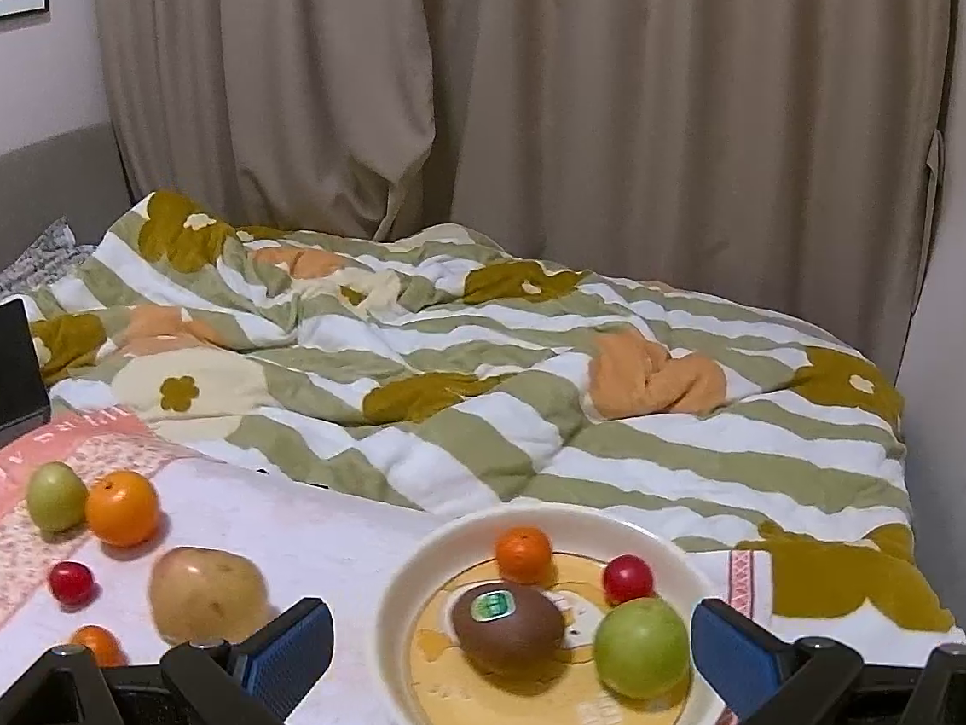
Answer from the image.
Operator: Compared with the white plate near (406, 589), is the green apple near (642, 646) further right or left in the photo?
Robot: right
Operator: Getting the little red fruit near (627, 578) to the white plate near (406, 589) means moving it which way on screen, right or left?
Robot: left
